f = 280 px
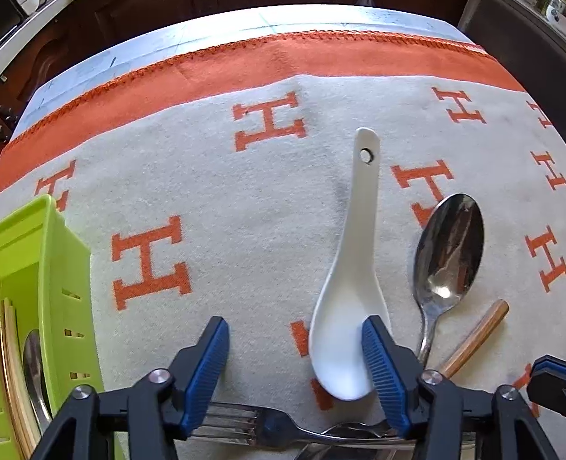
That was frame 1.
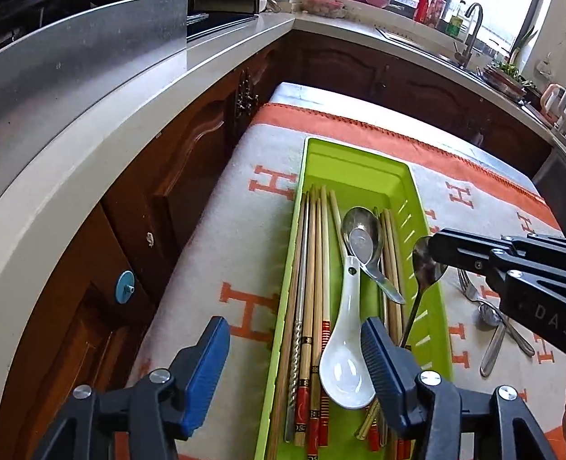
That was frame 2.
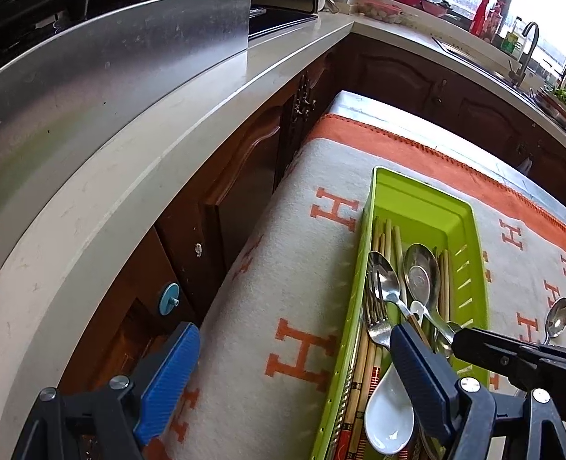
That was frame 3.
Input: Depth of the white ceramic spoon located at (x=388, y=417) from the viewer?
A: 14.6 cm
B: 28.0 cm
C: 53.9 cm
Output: A: 14.6 cm
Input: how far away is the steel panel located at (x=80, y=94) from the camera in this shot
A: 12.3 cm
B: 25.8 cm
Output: A: 12.3 cm
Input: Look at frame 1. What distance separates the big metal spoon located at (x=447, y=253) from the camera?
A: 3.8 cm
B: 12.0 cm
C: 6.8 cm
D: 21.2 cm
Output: B: 12.0 cm
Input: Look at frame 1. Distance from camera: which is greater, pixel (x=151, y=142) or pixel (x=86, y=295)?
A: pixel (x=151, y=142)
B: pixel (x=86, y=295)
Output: A: pixel (x=151, y=142)
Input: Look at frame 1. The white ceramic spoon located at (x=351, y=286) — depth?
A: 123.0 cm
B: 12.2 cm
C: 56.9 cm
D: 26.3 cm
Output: B: 12.2 cm
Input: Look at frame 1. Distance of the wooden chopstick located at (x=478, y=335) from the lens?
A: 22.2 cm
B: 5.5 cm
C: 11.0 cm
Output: C: 11.0 cm
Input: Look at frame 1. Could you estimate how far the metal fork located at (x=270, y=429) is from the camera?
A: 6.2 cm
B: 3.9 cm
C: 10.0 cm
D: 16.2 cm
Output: C: 10.0 cm
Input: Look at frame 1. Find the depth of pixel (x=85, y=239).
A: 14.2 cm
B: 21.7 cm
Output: A: 14.2 cm
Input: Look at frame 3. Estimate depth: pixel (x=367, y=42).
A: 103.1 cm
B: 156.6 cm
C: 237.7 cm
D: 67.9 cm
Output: D: 67.9 cm
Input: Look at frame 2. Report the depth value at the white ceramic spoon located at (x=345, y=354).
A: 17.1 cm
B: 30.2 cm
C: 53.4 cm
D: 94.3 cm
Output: A: 17.1 cm
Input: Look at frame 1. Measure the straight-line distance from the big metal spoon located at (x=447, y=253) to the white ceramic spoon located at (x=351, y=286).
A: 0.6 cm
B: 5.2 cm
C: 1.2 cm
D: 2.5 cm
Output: B: 5.2 cm
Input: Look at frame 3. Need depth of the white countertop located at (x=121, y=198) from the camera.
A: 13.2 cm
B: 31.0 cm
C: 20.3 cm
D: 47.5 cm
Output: A: 13.2 cm
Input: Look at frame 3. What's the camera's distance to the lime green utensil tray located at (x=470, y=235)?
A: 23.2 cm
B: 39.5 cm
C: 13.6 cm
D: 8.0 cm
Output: A: 23.2 cm
